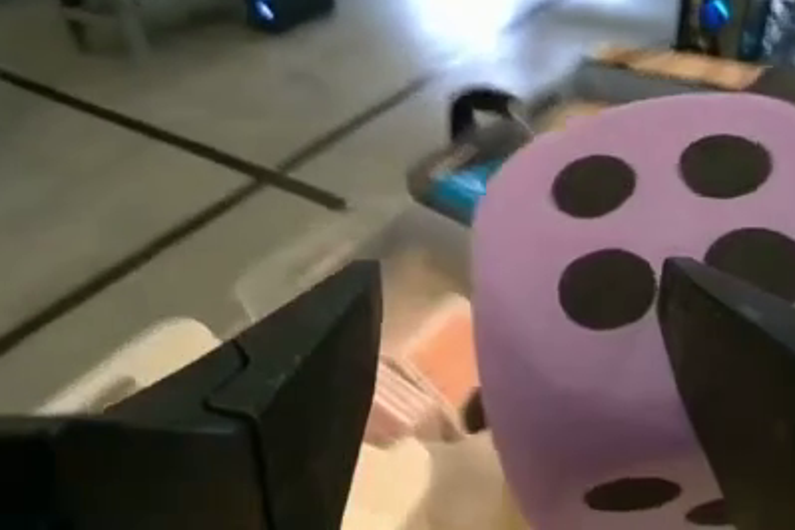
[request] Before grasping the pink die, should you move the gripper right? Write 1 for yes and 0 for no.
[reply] 1
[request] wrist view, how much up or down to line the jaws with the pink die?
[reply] 1 cm up
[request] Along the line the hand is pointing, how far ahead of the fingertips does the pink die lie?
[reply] 3 cm
